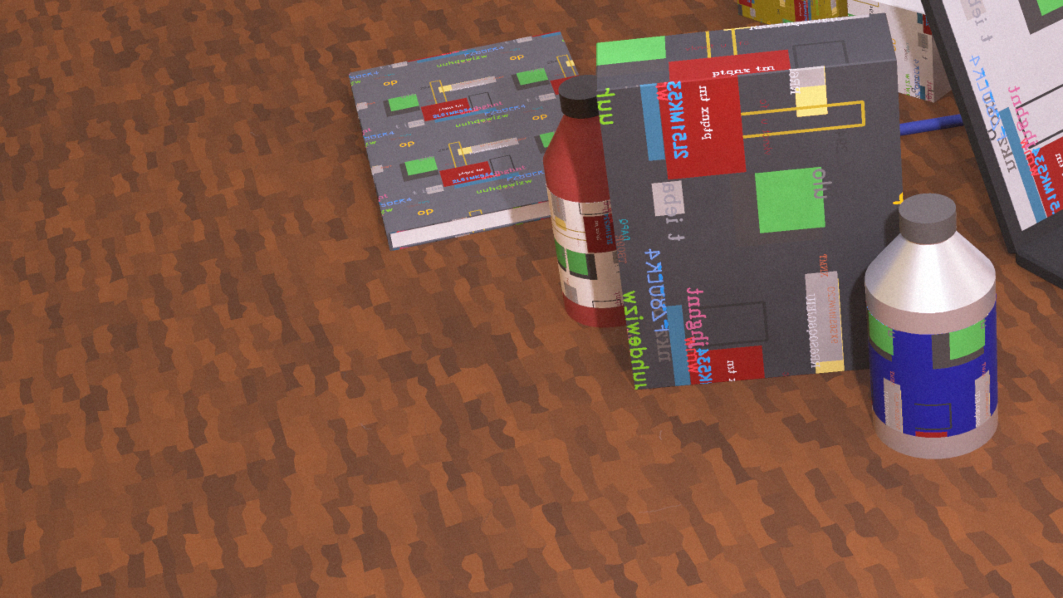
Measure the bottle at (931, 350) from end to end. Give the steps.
Real size ≈ 15.1 cm
Edge pixels: (927, 193), (935, 458)
Size in pixels = √((935 - 927)² + (458 - 193)²) = 265 px
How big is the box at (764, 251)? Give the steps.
Real size ≈ 21.1 cm
Edge pixels: (741, 27), (777, 376)
Size in pixels = √((777 - 741)² + (376 - 27)²) = 351 px
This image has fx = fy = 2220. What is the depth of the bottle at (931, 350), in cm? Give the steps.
Depth = focal length × real size / size in pixels = 2220 × 15.1 / 265 = 126.5 cm
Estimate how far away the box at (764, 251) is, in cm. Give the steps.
Depth = focal length × real size / size in pixels = 2220 × 21.1 / 351 = 133.5 cm
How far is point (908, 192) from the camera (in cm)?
146.2
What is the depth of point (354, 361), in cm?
138.4
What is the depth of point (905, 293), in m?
1.181
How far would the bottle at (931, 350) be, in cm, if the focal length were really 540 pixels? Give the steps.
Depth = focal length × real size / size in pixels = 540 × 15.1 / 265 = 30.8 cm
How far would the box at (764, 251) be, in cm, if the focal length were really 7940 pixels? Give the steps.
Depth = focal length × real size / size in pixels = 7940 × 21.1 / 351 = 477.3 cm
